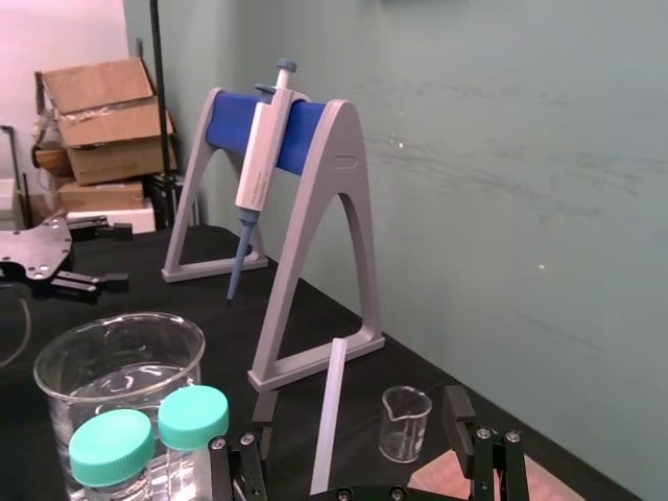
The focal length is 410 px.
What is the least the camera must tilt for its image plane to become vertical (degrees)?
21
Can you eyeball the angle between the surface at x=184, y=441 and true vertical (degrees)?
2
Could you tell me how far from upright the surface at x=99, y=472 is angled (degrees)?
4
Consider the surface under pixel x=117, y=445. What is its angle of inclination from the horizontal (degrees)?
1
